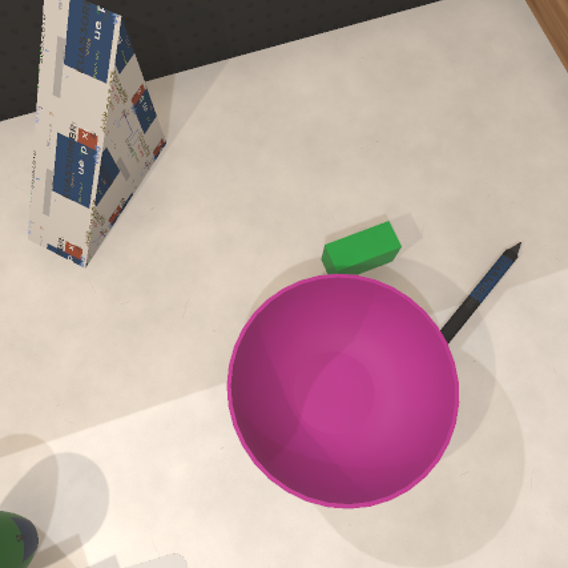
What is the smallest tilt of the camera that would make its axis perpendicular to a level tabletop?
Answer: 17°
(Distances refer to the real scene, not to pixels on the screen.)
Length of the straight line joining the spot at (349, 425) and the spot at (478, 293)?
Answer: 15.7 cm
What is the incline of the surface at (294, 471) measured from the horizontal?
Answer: 60°
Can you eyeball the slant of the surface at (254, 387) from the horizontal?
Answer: 52°
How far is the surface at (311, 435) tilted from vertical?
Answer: 77°
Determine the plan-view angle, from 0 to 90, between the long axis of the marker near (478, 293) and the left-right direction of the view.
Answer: 49°
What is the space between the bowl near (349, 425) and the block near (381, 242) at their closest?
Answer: 1.7 cm
